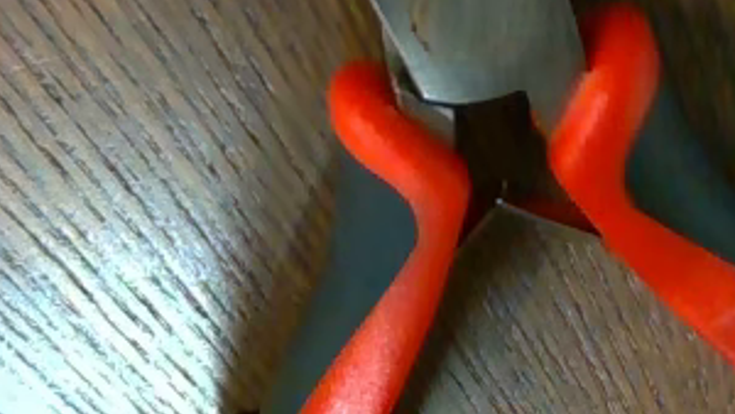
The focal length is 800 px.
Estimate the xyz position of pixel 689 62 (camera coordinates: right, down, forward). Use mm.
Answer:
(28, -13, 70)

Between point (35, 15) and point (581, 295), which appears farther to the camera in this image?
point (581, 295)

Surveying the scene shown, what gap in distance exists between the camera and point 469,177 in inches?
2.74

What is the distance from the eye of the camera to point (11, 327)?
3.53 inches

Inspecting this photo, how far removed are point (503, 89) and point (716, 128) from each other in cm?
2.4

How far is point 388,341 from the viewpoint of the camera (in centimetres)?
7.4

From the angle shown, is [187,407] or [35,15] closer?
[35,15]

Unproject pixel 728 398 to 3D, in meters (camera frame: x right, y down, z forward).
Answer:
(0.043, 0.022, 0.097)

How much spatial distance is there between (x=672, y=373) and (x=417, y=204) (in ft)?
0.148

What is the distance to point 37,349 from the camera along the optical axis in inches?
3.62

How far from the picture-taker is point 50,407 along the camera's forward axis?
0.322 ft

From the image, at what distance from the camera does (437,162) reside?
2.62 inches

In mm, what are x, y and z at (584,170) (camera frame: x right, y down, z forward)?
(18, -3, 66)

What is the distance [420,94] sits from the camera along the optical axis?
6.4cm

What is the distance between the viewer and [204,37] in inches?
2.75

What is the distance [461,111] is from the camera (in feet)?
0.226

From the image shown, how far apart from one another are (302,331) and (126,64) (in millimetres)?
31

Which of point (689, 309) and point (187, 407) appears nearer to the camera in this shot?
point (689, 309)

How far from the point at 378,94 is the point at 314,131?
0.011m

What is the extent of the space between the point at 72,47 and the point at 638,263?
0.054 meters

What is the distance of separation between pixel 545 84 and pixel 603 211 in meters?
0.013
